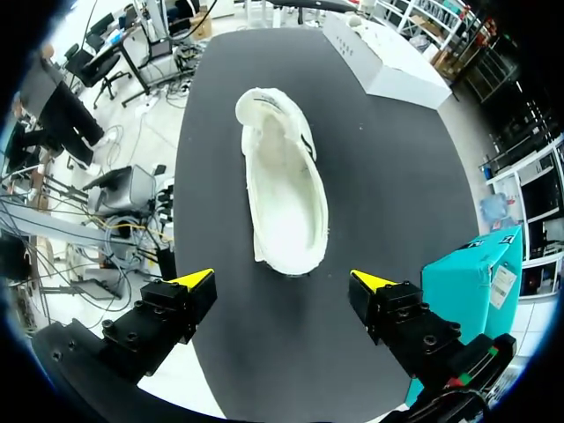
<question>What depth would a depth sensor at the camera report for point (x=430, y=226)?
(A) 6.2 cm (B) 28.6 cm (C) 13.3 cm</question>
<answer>B</answer>
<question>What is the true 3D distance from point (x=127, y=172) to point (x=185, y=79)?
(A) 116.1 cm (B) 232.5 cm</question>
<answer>A</answer>
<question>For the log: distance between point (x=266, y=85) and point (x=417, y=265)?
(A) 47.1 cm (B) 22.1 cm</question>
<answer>A</answer>
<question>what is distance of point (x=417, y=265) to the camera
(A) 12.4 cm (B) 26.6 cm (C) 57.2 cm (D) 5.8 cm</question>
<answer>B</answer>
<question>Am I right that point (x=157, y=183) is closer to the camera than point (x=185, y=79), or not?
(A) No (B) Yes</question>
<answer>B</answer>
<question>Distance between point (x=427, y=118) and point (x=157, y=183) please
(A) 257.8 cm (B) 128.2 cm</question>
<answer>B</answer>
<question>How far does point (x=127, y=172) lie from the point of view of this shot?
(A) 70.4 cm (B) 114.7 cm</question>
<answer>A</answer>
